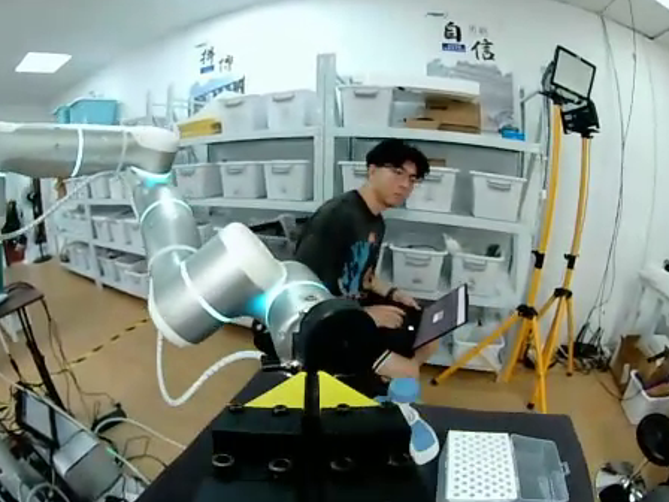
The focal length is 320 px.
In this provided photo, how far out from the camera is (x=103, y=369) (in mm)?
1517

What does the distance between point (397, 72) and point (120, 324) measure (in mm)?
2812

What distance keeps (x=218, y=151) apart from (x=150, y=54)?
1575 mm

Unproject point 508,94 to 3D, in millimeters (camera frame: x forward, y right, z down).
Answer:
(1660, 1156, -1025)

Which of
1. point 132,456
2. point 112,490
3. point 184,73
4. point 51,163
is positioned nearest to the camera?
point 51,163

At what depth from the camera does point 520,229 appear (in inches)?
55.51

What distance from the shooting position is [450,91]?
4.736ft

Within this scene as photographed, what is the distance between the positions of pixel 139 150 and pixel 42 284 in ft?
12.567

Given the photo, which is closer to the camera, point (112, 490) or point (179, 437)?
point (112, 490)

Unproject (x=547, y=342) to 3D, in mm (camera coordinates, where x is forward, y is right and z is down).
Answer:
(1488, 1262, 522)

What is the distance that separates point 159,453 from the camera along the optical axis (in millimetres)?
1042

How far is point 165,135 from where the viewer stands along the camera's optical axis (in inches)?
22.28

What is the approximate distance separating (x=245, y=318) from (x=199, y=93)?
6.374 ft

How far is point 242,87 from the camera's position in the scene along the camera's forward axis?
2195 mm

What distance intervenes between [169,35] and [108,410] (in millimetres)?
3218

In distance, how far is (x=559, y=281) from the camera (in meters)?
1.795

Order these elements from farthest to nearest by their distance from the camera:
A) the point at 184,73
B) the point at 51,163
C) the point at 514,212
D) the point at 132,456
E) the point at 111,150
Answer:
1. the point at 184,73
2. the point at 514,212
3. the point at 132,456
4. the point at 111,150
5. the point at 51,163

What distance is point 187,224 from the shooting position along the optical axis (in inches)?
18.22

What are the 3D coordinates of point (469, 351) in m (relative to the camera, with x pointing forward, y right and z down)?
(1.602, 0.771, 0.559)

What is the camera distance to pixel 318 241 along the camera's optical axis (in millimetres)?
1021

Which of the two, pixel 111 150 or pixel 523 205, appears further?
pixel 523 205

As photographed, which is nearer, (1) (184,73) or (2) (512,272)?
(2) (512,272)

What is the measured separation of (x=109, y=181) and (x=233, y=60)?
1541 mm
